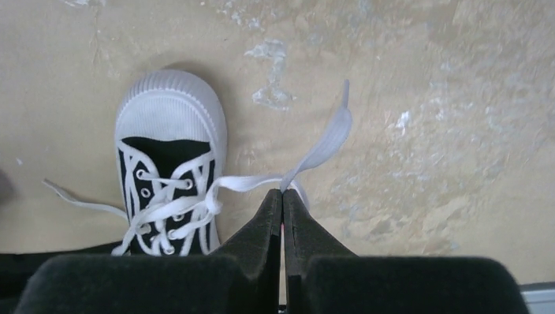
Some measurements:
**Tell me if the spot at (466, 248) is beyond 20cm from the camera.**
yes

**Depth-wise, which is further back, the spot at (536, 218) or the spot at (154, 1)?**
spot at (536, 218)

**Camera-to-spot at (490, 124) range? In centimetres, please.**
28.1

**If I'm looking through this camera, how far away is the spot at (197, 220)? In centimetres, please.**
28.4

